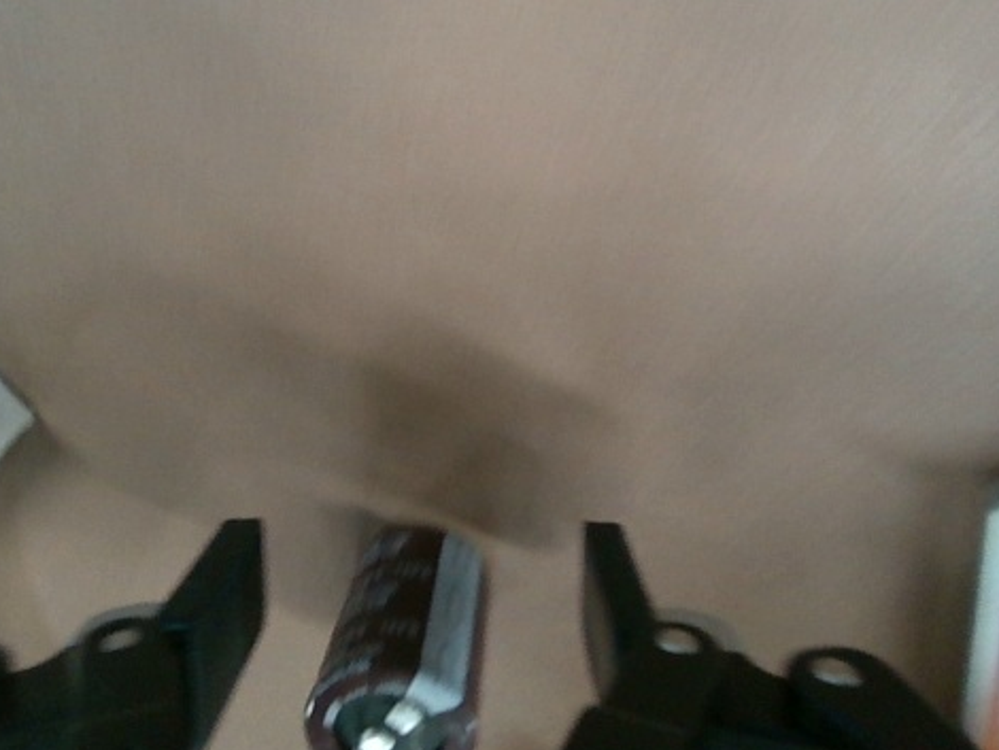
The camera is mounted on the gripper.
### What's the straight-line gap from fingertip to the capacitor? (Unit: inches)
0.9 inches

